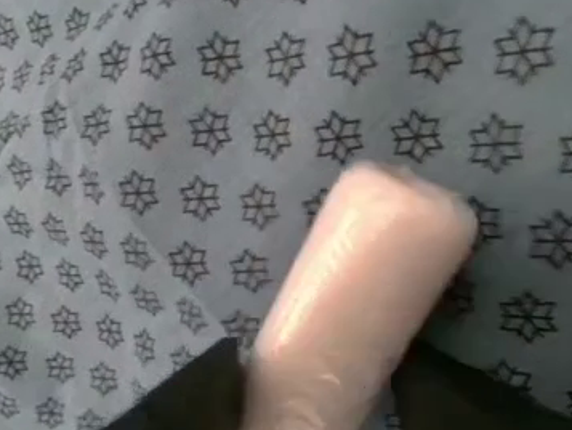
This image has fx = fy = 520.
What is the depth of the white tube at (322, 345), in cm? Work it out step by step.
Real span: about 2.3 cm
Edge pixels: (269, 312), (384, 384)
Span in the image = sqrt((384 - 269)^2 + (384 - 312)^2) = 136 px
Depth = focal length * real span / span in the image = 520 * 2.3 / 136 = 8.8 cm
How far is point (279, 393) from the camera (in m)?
0.090
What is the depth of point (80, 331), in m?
0.143
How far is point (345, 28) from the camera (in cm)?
10.0
